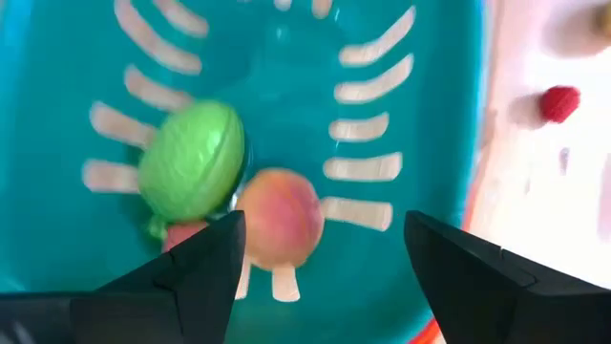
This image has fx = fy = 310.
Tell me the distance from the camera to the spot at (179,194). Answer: 15.4 centimetres
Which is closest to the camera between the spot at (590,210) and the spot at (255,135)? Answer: the spot at (255,135)
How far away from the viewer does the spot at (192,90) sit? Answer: 20.0 centimetres
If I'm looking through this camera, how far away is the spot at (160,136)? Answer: 15.2 centimetres
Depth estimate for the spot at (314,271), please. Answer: 16.8 centimetres
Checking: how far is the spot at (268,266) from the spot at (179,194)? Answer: 6.2 centimetres
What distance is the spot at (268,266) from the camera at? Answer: 17.3 centimetres
